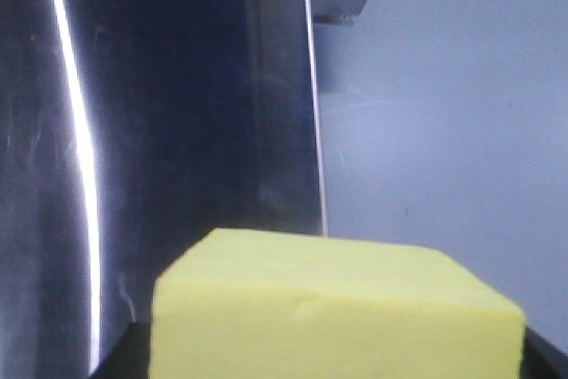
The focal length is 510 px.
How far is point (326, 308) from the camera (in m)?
0.08
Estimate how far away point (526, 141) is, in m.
1.02
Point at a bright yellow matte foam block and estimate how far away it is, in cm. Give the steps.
Position in the image: (316, 358)
Endpoints: (152, 356), (520, 356)
Apparent size = 520 - 152 = 368 px
Actual size ≈ 5.7 cm
Distance = focal length * actual size / apparent size = 510 * 5.7 / 368 = 7.9 cm
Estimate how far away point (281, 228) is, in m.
0.26
